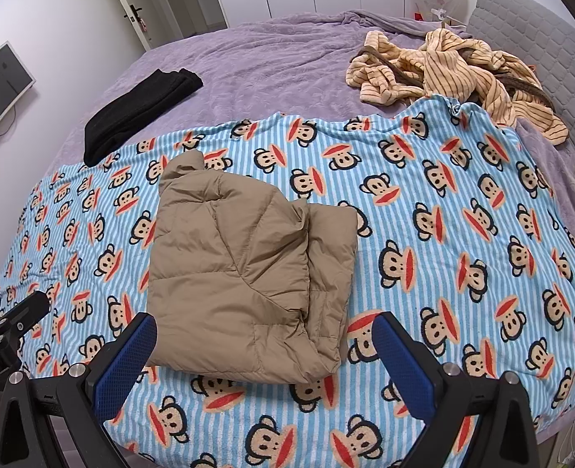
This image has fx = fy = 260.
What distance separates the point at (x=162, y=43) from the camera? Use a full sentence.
The camera is separated from the point at (x=162, y=43) by 195.0 cm.

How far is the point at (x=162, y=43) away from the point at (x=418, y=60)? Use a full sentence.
The distance from the point at (x=162, y=43) to the point at (x=418, y=60) is 269.1 cm.

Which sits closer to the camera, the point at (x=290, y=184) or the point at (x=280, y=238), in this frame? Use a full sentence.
Of the point at (x=280, y=238) and the point at (x=290, y=184), the one nearer the lens is the point at (x=280, y=238).

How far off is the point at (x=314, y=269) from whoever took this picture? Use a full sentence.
The point at (x=314, y=269) has a depth from the camera of 33.0 cm.

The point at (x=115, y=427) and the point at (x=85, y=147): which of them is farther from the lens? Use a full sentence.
Between the point at (x=115, y=427) and the point at (x=85, y=147), the one lying at greater depth is the point at (x=85, y=147).

